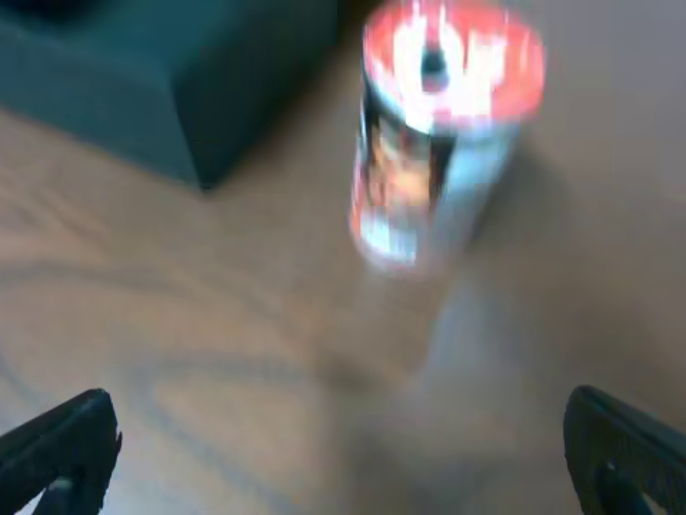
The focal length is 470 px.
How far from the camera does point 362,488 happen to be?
18.4 cm

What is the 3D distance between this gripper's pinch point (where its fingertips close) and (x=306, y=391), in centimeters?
11.2

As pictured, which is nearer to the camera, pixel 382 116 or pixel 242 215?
pixel 382 116

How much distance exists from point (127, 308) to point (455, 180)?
0.161 meters

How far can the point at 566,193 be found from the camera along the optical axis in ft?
0.906

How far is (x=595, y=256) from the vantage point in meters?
0.252

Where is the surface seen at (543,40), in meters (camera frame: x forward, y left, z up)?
(0.363, -0.157, 0.169)

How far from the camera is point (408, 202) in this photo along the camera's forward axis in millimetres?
197

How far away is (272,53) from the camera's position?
0.253 metres

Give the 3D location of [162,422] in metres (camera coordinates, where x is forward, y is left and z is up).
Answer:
(0.193, 0.076, -0.069)

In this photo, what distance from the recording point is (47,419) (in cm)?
7.6

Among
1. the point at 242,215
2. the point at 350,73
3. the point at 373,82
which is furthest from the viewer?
the point at 350,73

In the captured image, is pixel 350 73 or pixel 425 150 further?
pixel 350 73

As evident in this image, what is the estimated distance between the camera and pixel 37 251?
0.234m

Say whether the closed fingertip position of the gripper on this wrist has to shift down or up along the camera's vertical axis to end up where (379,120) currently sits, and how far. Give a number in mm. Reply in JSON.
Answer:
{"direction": "up", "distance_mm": 86}

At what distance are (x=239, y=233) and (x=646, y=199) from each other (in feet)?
0.782

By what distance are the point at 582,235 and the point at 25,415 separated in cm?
28.7

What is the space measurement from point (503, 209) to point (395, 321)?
0.098 m

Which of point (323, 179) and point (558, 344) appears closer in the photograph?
point (558, 344)

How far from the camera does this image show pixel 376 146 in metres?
0.185

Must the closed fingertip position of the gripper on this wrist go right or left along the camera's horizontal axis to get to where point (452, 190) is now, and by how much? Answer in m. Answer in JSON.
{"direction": "right", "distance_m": 0.047}

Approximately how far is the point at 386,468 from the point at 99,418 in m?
0.131

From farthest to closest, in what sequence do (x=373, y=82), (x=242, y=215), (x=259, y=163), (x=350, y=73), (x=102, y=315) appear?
(x=350, y=73)
(x=259, y=163)
(x=242, y=215)
(x=102, y=315)
(x=373, y=82)

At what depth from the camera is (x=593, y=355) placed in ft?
0.724

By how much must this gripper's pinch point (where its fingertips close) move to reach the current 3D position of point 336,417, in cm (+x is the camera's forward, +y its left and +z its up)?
(10.4, 0.1, -3.4)

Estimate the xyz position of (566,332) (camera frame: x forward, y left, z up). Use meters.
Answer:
(0.226, -0.109, -0.036)

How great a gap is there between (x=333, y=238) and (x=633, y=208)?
0.178 metres
